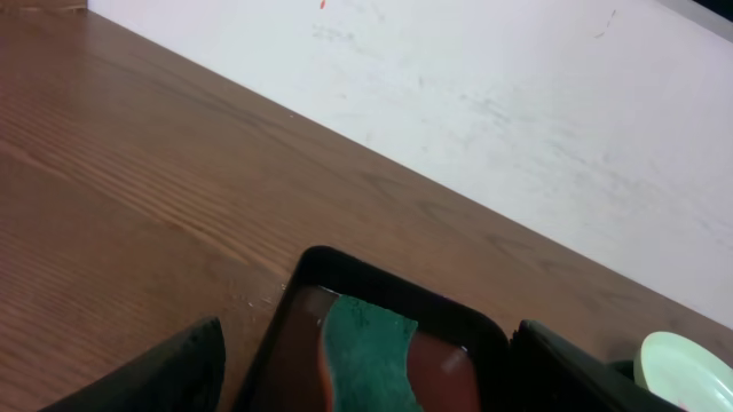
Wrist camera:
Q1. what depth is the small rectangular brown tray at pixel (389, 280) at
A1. 0.294 m

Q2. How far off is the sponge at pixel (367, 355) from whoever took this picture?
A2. 0.251 m

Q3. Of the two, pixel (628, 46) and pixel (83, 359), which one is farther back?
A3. pixel (628, 46)

